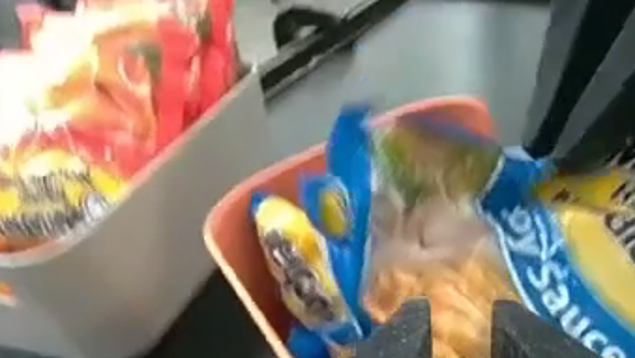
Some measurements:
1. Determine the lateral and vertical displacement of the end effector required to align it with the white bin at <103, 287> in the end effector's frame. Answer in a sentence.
The alignment correction needed for the white bin at <103, 287> in the gripper frame is 15.1 cm left and 7.0 cm down.
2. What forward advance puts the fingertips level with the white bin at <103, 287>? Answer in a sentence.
Projected onto the approach axis, the distance from the fingertips to the white bin at <103, 287> comes to 15.5 cm.
